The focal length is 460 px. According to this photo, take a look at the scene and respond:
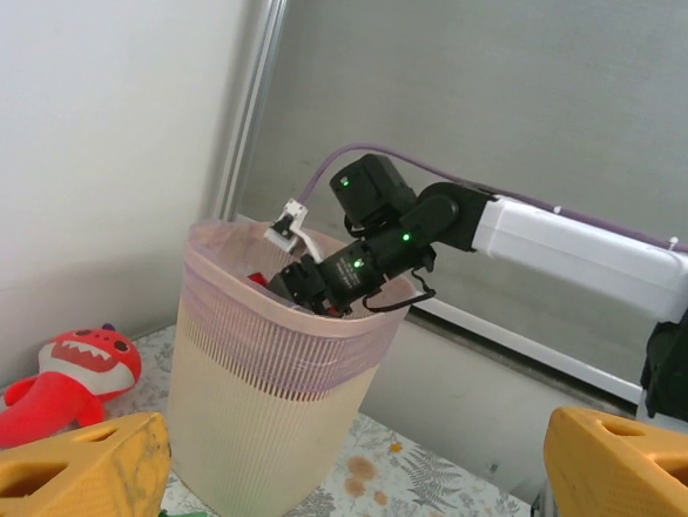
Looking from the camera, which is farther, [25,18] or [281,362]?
[25,18]

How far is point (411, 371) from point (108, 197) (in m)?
0.623

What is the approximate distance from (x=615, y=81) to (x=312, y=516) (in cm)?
74.4

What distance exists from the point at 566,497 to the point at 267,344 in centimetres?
38.4

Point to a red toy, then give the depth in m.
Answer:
[59,380], 0.572 m

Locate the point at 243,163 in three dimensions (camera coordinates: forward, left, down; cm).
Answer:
(91.7, 19.9, -18.7)

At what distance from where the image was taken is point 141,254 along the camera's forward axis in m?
0.830

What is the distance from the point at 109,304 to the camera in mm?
810

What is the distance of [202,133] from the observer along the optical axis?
0.849m

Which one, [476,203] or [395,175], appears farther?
[395,175]

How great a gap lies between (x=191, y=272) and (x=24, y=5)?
35.6 centimetres

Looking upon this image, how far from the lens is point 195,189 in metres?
0.895

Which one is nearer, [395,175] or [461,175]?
[395,175]

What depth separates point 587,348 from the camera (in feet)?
2.485

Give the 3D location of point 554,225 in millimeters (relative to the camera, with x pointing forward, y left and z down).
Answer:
(406, -186, -30)

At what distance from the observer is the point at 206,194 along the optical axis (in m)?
0.929

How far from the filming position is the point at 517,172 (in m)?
0.753

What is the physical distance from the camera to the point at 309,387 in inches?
18.45
